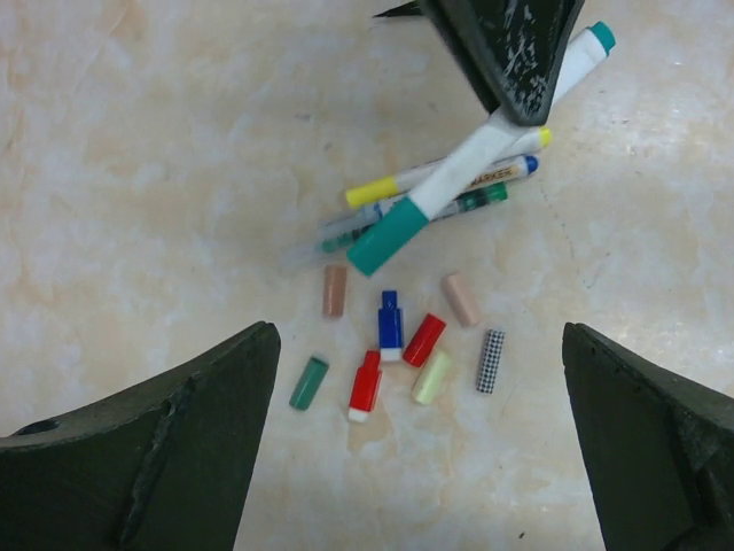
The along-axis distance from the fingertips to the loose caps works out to 0.07 m.
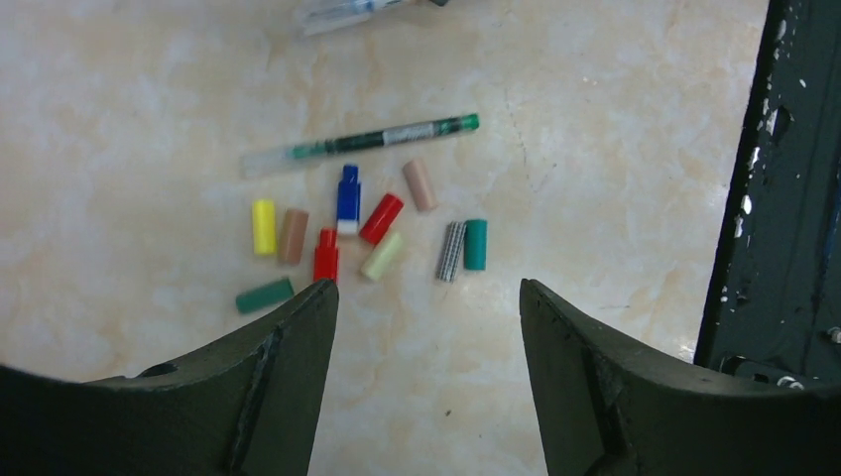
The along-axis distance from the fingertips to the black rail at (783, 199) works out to 0.12 m.
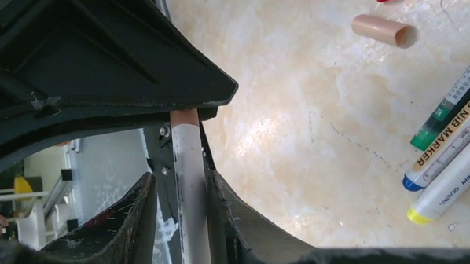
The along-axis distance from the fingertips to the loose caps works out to 0.09 m.
